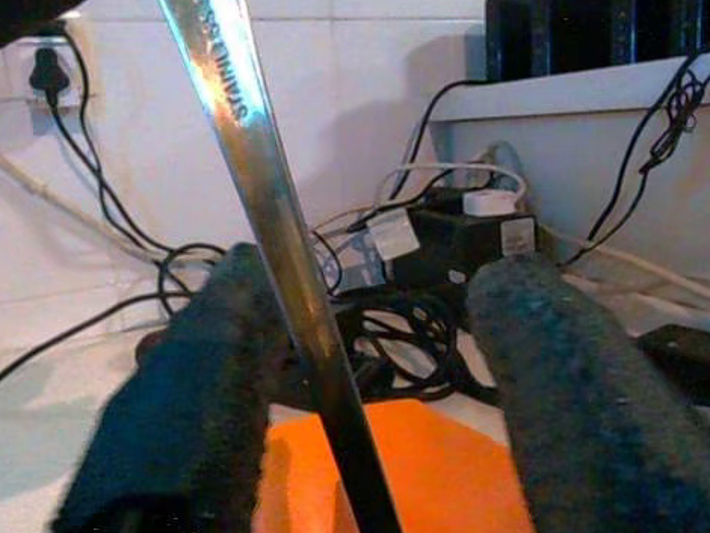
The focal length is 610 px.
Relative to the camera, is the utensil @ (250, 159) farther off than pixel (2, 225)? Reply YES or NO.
NO

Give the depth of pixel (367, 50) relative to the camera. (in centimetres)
About 71.3 cm from the camera.

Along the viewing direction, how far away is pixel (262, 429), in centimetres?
7.4 cm or so.

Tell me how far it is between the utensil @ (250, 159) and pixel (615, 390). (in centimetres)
Close to 5.3 cm.

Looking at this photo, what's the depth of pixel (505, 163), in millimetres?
Close to 659 mm.

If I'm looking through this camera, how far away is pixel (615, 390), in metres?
Somewhere near 0.068 m.

